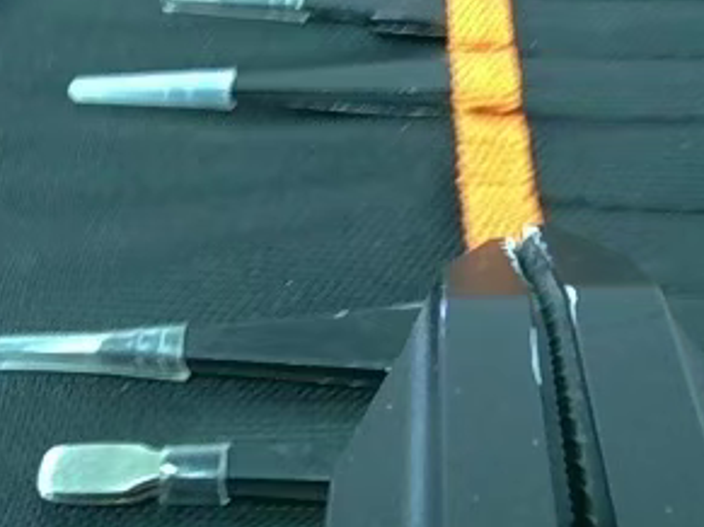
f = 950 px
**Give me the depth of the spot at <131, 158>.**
~16.5cm

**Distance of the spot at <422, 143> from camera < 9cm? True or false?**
false

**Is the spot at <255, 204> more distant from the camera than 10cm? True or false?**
true

